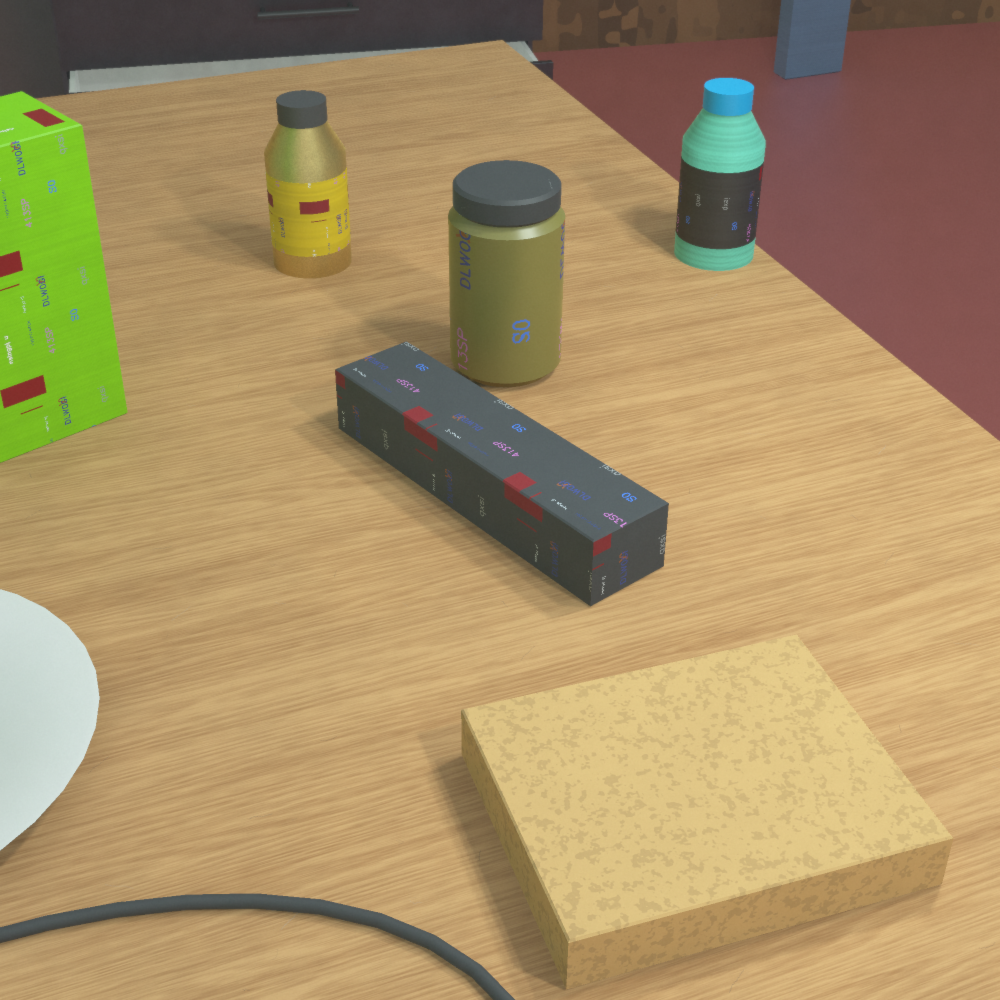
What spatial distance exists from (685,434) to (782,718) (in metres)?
0.248

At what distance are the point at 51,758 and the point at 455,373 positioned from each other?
298mm

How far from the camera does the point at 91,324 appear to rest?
78.5cm

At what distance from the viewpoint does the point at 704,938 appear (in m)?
0.528

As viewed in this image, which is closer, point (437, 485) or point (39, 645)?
point (39, 645)

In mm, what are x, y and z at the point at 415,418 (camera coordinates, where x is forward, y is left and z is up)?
(751, 42, 40)

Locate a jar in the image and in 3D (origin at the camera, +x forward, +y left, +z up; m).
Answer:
(506, 272), at (0.803, -0.003, 0.120)

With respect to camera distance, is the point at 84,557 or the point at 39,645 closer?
the point at 39,645

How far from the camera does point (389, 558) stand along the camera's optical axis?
71.9cm

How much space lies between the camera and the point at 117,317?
3.002 feet

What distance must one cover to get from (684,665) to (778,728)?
49 millimetres

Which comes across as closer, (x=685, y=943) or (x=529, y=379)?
(x=685, y=943)

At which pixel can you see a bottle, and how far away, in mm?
(720,180), 935 mm

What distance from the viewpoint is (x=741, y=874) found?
529mm

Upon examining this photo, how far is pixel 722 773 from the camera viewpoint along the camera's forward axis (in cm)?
56.9

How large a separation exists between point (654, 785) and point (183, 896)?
6.88 inches

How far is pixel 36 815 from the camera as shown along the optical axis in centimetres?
56.3

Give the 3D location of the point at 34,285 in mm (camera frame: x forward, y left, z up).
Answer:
(752, 229, 106)

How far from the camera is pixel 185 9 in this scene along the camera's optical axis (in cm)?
237.4
